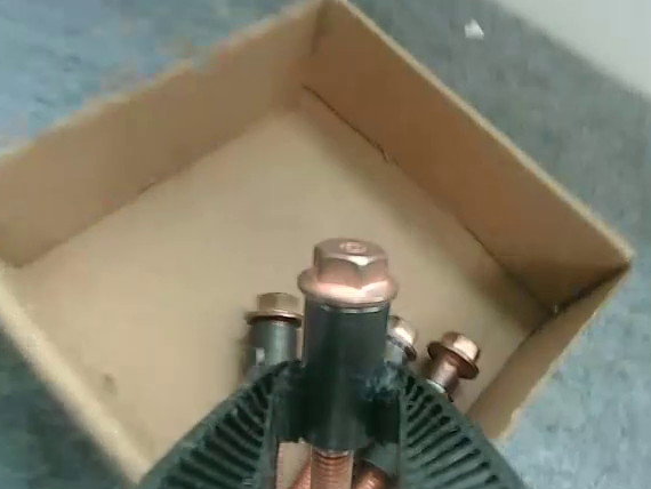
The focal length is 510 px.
To bring the small dark metal tube sleeve near (345,339) to the brown cardboard box near (182,200), should the robot move it toward the left or the right side of the image? left
The small dark metal tube sleeve near (345,339) is the goal; which way does the brown cardboard box near (182,200) move relative to the camera: farther or closer? closer
If the gripper picked up the small dark metal tube sleeve near (345,339), would it bring it closer to the camera or farther from the camera to place it at the shiny copper bolt near (453,354)? farther
On the image's horizontal axis, does the small dark metal tube sleeve near (345,339) fall left or right of the shiny copper bolt near (453,354)? left
Is the width of the small dark metal tube sleeve near (345,339) smaller than 0.04m? Yes or no? yes
